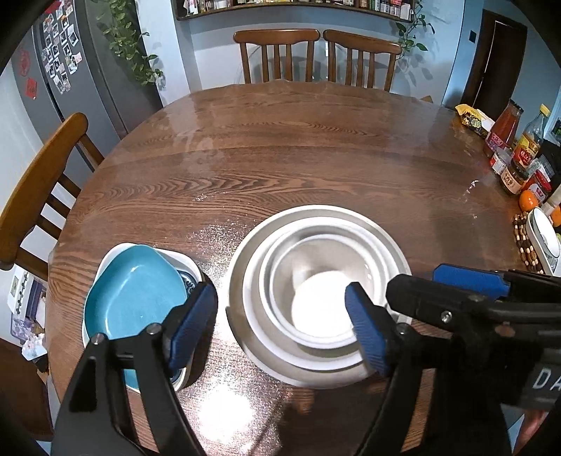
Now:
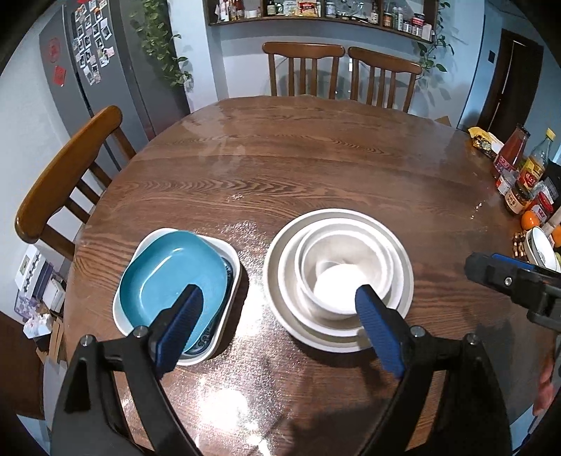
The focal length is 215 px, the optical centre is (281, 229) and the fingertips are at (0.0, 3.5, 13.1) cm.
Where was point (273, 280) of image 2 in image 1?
[238, 296]
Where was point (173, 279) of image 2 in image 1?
[136, 299]
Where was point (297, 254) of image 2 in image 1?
[264, 266]
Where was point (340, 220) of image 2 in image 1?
[318, 221]
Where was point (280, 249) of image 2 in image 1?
[246, 259]
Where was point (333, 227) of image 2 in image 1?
[311, 229]
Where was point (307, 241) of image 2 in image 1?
[278, 248]
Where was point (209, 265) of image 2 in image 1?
[169, 282]
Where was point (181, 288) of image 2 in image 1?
[144, 307]
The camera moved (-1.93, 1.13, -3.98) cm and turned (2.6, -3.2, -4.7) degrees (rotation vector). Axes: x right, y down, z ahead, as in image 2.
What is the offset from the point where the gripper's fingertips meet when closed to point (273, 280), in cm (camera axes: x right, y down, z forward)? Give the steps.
Match in image 1: (238, 296)
Lens distortion: too large to triangulate
Depth: about 17.7 cm
Right of the camera = (x - centre x) * depth / focal length = (273 - 281) * 17.7 / 215 = -0.7 cm
Down from the camera = (y - centre y) * depth / focal length = (280 - 229) * 17.7 / 215 = 4.2 cm
Offset = (right, down, depth) - fingertips = (-0.7, 4.2, 17.7) - (0.0, 3.5, 13.1) = (-0.7, 0.7, 4.6) cm
Would closing now pinch that exact spot? no
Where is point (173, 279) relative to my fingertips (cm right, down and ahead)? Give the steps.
Match in image 1: (136, 299)
Lens distortion: too large to triangulate
Depth: about 21.8 cm
Right of the camera: about -12.3 cm
Down from the camera: about 5.6 cm
Offset = (right, down, depth) - fingertips = (-12.3, 5.6, 21.8) - (0.0, 3.5, 13.1) = (-12.3, 2.1, 8.7) cm
Would closing now pinch that exact spot? no
